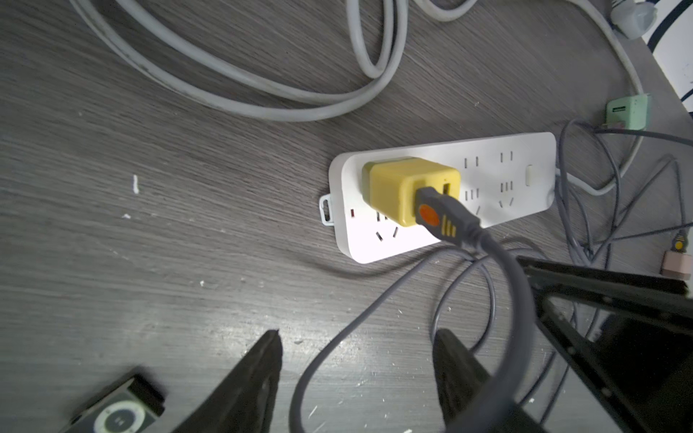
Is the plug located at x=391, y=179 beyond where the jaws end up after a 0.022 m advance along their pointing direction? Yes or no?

Yes.

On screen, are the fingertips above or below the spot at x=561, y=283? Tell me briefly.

In the frame, the fingertips are below the spot at x=561, y=283.

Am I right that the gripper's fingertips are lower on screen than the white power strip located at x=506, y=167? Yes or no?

Yes.

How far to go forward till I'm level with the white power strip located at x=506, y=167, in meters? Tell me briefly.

Approx. 0.143 m.

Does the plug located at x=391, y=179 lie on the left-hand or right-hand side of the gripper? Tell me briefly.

That's right.

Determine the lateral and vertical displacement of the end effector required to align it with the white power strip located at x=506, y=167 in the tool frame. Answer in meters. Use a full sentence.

Move the gripper 0.135 m to the right and 0.022 m up.

